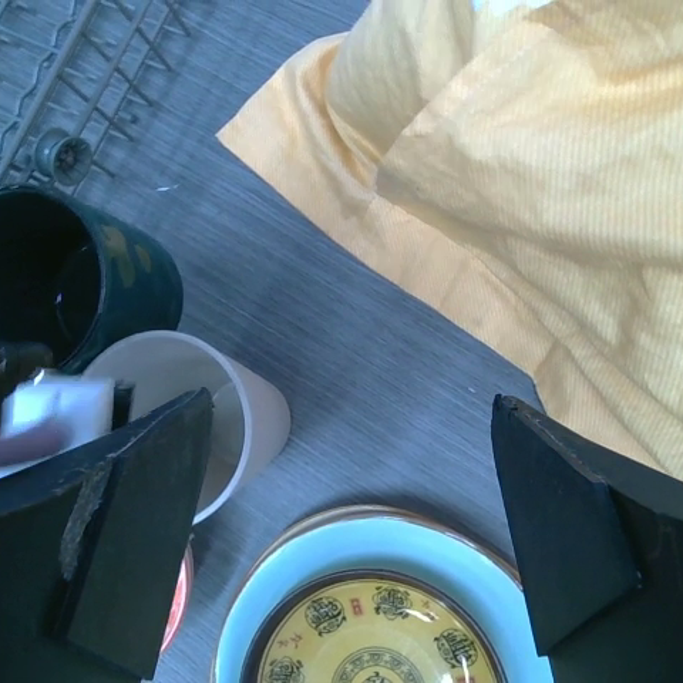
Looking at the image, does the dark green mug at (41, 271) sit to the right of the end effector?
A: Yes
B: No

B

if the hand moves 2.5 inches straight ahead, does it still fall short of the dark green mug at (41, 271)
A: Yes
B: No

A

